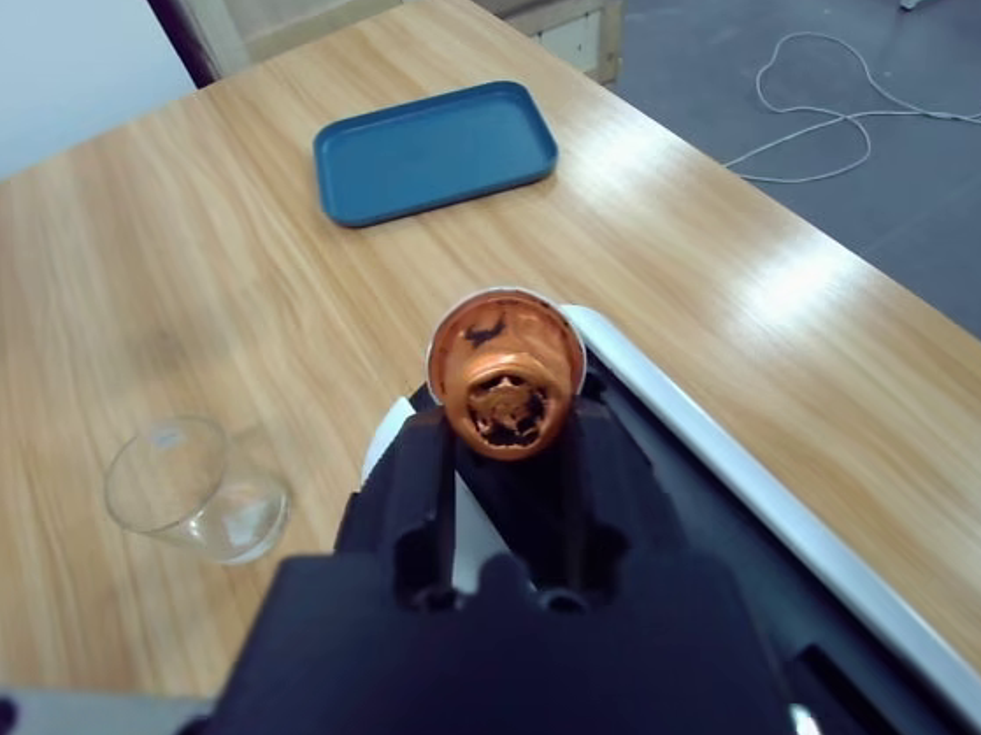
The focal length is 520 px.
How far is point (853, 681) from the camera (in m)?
0.10
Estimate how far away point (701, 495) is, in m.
0.12
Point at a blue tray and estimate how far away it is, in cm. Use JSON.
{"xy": [420, 155], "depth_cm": 56.0}
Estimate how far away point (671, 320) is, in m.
0.42
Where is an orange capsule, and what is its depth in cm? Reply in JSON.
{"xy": [506, 360], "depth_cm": 10.1}
